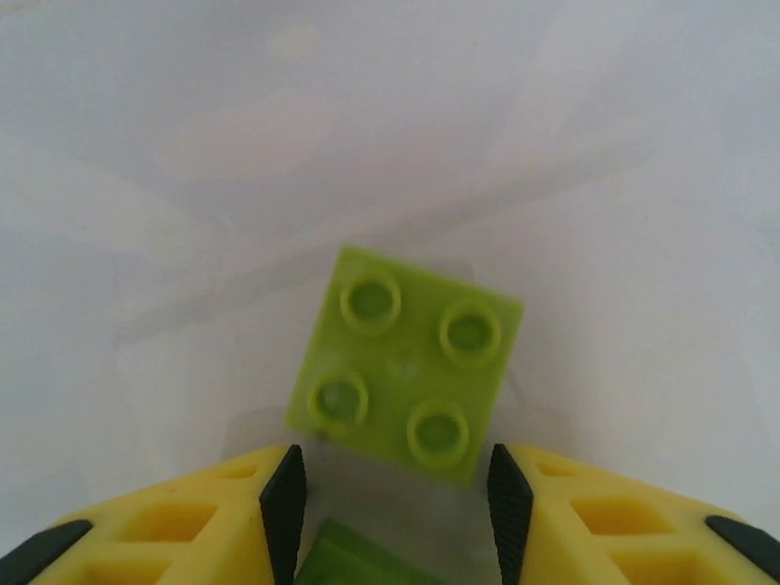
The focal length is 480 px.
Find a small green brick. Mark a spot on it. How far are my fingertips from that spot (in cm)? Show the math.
Where the fingertips would meet: pixel (398, 470), depth ≈ 9.4 cm
Small green brick: pixel (410, 346), depth ≈ 7.5 cm
Forward = object depth - fingertip depth = 7.5 - 9.4 = -1.9 cm
Right of the fingertips ≈ 0.1 cm
Down from the fingertips ≈ -2.6 cm
Distance = sqrt(forward^2 + right^2 + down^2) = sqrt((-1.9)^2 + 0.1^2 + (-2.6)^2) = 3.2 cm
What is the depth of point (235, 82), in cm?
9.8
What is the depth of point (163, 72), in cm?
9.8
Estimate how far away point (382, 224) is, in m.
0.096
